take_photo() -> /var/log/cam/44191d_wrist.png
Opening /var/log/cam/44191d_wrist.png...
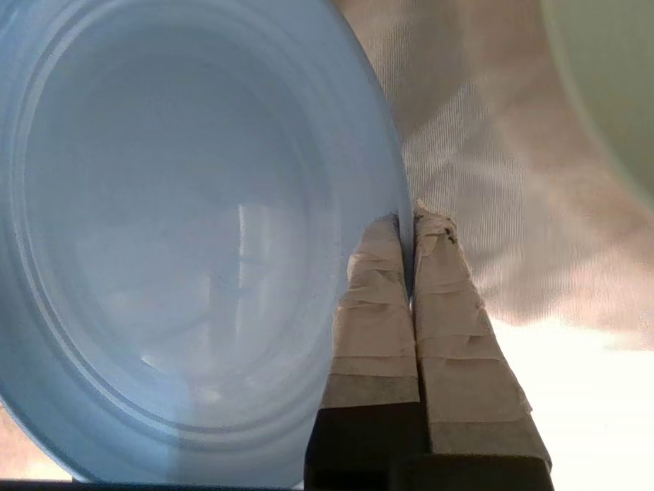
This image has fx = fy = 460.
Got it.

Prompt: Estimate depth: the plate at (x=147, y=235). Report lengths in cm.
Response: Around 20.3 centimeters.

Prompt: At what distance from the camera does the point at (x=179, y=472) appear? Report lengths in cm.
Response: Around 18.8 centimeters.

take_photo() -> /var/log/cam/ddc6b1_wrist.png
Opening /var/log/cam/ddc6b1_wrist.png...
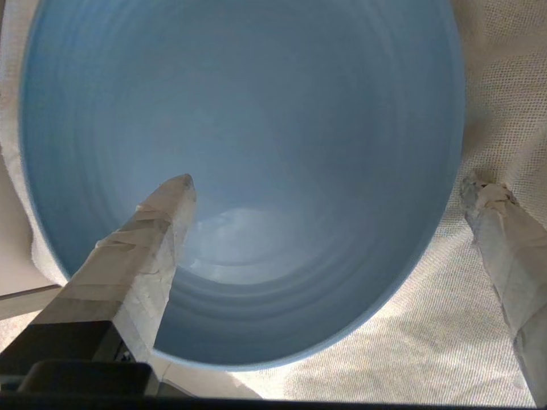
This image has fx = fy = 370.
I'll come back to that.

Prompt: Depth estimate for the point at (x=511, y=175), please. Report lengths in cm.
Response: Around 11.1 centimeters.

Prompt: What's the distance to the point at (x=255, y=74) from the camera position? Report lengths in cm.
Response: Around 15.4 centimeters.

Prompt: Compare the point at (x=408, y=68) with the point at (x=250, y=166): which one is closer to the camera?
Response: The point at (x=408, y=68).

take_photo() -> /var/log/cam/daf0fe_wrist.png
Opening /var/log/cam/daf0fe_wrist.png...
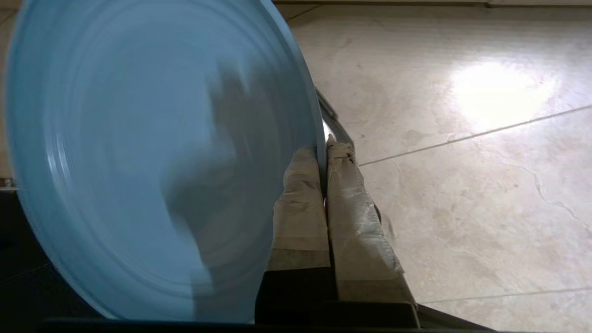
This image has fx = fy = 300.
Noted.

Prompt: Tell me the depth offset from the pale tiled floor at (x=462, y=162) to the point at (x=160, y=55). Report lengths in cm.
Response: Around -41.2 centimeters.

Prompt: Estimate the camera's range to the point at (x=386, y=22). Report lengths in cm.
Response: Around 55.9 centimeters.

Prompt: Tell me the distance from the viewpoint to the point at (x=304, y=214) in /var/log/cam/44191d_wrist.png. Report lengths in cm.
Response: Around 16.9 centimeters.

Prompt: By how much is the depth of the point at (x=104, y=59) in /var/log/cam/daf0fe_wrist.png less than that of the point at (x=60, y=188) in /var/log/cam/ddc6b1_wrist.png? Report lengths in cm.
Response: 3.0 centimeters.

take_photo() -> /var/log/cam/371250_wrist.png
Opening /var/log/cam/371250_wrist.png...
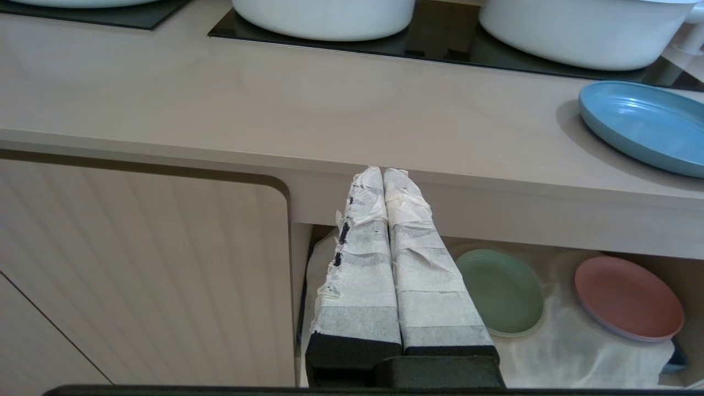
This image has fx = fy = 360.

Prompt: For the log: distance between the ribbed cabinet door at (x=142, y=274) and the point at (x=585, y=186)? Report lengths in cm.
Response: Around 55.4 centimeters.

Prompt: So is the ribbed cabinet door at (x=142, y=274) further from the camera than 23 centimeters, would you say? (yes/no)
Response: Yes.

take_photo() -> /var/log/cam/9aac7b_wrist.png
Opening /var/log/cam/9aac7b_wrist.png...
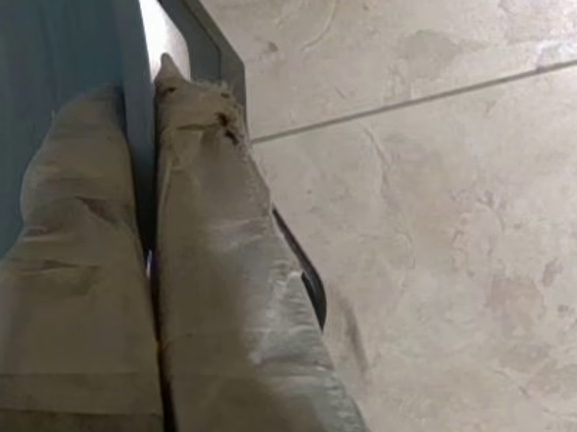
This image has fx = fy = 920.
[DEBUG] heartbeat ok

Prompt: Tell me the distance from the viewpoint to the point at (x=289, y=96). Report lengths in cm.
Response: Around 63.0 centimeters.

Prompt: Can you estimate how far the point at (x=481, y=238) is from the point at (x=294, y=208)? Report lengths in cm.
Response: Around 12.1 centimeters.

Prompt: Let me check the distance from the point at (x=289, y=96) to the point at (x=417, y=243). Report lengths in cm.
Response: Around 13.0 centimeters.

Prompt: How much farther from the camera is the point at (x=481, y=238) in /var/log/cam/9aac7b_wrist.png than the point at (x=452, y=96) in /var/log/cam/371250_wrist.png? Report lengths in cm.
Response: 16.8 centimeters.

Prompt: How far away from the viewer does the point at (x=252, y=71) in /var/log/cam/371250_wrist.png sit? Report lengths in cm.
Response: Around 47.6 centimeters.

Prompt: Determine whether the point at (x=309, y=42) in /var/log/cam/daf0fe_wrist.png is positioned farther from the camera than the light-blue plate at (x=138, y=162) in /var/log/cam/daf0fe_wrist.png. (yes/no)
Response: Yes.

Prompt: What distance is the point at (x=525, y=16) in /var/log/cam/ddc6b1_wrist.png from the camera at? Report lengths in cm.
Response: Around 10.5 centimeters.

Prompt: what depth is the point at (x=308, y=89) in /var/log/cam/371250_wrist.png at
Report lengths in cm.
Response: Around 45.6 centimeters.

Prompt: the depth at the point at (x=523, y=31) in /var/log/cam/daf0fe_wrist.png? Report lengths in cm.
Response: Around 49.9 centimeters.

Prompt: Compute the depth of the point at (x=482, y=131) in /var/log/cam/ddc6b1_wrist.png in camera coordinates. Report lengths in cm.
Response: Around 11.3 centimeters.

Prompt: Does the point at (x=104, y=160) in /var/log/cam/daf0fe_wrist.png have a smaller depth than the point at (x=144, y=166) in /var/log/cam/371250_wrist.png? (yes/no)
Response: Yes.

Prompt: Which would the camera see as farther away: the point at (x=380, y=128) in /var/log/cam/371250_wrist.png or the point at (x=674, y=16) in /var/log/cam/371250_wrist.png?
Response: The point at (x=674, y=16) in /var/log/cam/371250_wrist.png.

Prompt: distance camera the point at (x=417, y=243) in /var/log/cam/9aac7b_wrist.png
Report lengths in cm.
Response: Around 65.4 centimeters.

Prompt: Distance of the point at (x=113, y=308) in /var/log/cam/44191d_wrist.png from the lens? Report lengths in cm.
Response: Around 20.9 centimeters.

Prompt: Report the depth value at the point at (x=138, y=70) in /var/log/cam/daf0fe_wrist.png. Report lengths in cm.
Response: Around 16.5 centimeters.

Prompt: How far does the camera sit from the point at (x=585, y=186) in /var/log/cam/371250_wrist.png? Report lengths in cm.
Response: Around 36.6 centimeters.

